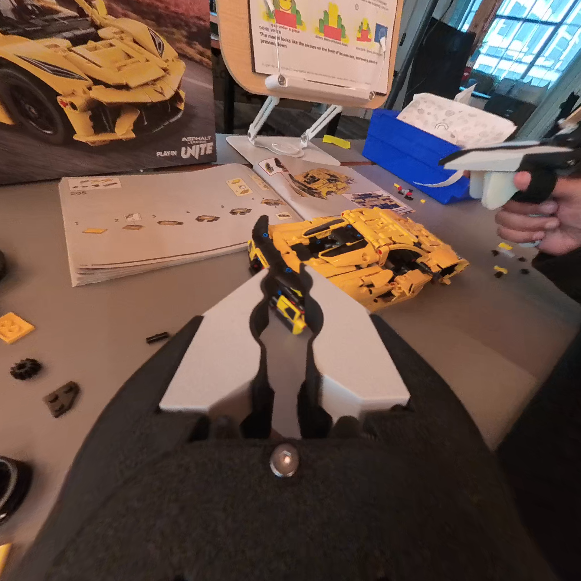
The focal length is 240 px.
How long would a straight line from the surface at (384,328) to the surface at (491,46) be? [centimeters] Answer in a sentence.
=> Between the surface at (384,328) and the surface at (491,46), the distance is 757.9 cm.
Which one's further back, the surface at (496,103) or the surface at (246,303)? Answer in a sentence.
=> Seen from the camera, of the surface at (496,103) and the surface at (246,303) the further one is the surface at (496,103).
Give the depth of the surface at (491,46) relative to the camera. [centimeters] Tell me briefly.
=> The scene depth at the surface at (491,46) is 466.8 cm.
